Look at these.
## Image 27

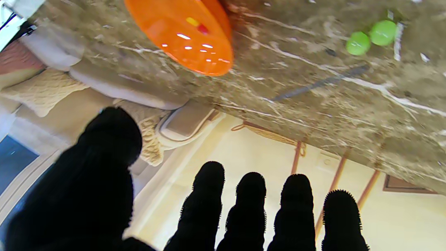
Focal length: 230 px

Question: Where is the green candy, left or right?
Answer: right

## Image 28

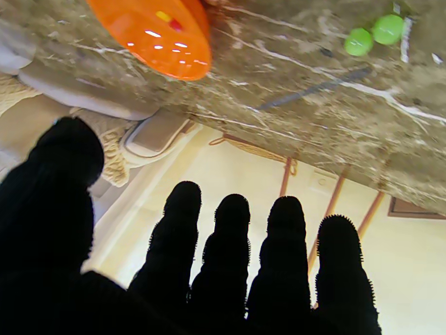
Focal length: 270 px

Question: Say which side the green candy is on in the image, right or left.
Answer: right

